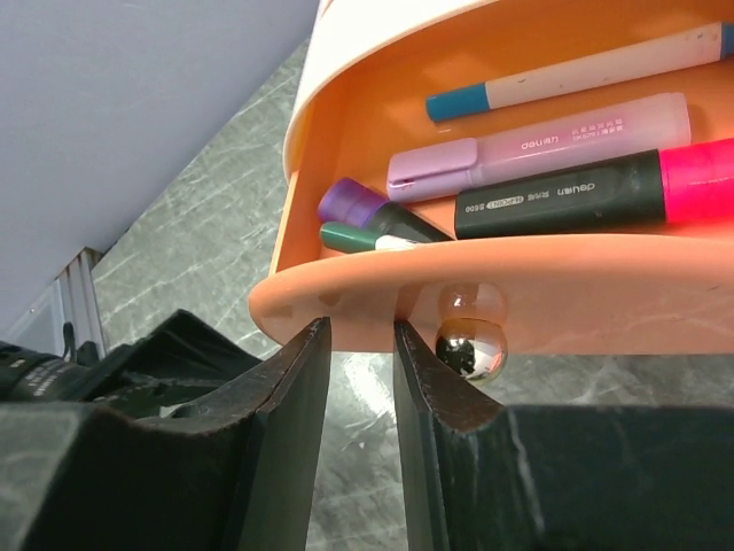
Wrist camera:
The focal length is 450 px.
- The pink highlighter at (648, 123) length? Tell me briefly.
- The longest visible dimension of the pink highlighter at (648, 123) is 114 mm.
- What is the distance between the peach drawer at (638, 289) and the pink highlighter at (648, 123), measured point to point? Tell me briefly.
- distance from the peach drawer at (638, 289) to the pink highlighter at (648, 123) is roughly 93 mm
